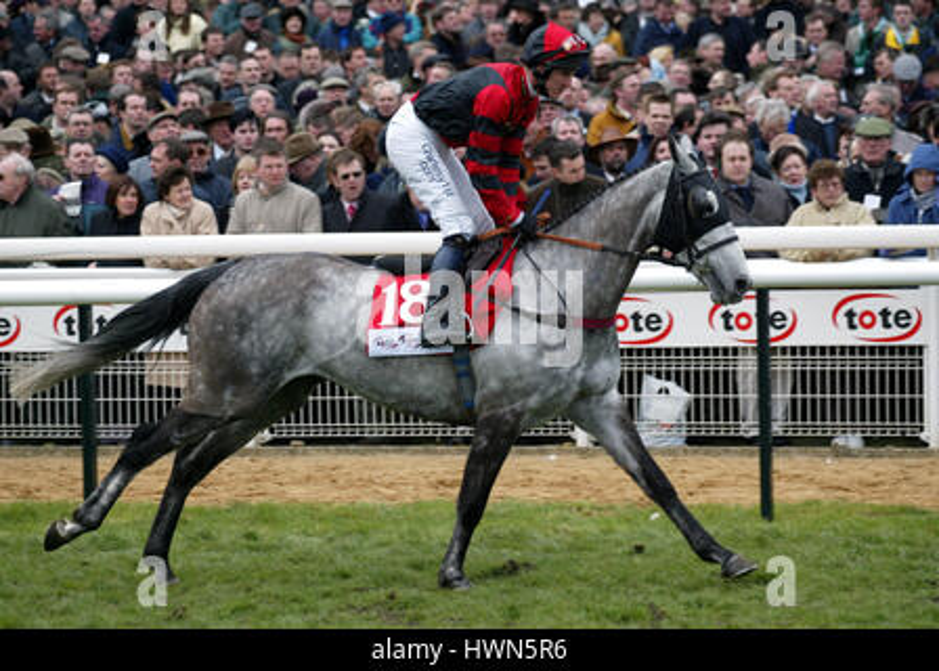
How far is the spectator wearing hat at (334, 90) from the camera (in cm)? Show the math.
Endpoints: (319, 90), (350, 90)
True size: about 26.6 cm
Size in pixels = 350 - 319 = 31 px
Focal length: about 1500 px
Depth = focal length * true size / size in pixels = 1500 * 26.6 / 31 = 1287.1 cm
